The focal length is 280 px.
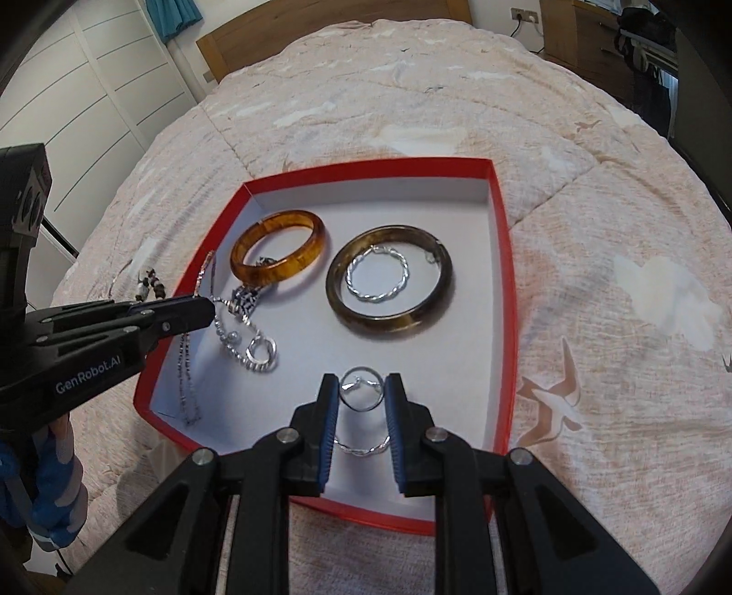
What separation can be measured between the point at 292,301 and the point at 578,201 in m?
0.22

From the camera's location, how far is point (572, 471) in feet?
0.27

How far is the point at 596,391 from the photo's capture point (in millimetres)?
96

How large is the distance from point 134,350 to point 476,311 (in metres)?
0.16

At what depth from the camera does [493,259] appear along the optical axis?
0.507 feet

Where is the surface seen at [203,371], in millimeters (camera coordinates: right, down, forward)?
(-111, 44, 171)

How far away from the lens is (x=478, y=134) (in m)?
0.22

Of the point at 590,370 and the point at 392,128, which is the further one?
the point at 392,128

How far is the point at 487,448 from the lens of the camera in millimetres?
104

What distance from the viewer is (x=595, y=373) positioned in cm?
10.0

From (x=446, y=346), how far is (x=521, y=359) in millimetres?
40

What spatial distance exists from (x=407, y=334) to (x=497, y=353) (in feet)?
0.16

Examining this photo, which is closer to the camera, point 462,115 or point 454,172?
point 454,172

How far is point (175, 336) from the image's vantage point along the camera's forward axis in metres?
0.17

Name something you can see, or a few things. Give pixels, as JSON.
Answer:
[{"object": "twisted silver hoop", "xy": [376, 279]}, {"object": "small silver ring", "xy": [261, 350]}, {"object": "thin silver ring", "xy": [362, 389]}]

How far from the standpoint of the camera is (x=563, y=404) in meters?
0.10

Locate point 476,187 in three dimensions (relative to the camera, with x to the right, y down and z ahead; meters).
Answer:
(0.077, -0.082, 0.168)

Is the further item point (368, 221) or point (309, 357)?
point (368, 221)
